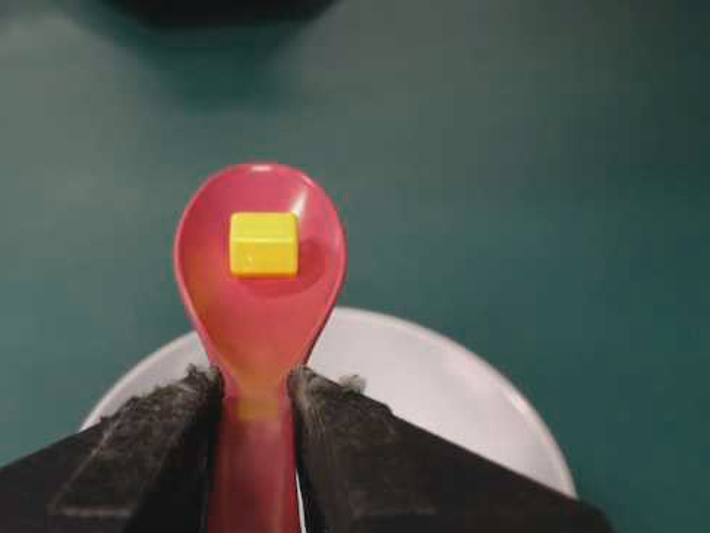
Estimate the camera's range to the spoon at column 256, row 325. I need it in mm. 181
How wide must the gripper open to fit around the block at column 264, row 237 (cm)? 1.4
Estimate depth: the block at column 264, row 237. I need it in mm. 193
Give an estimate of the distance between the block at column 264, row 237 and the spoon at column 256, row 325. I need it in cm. 2.2
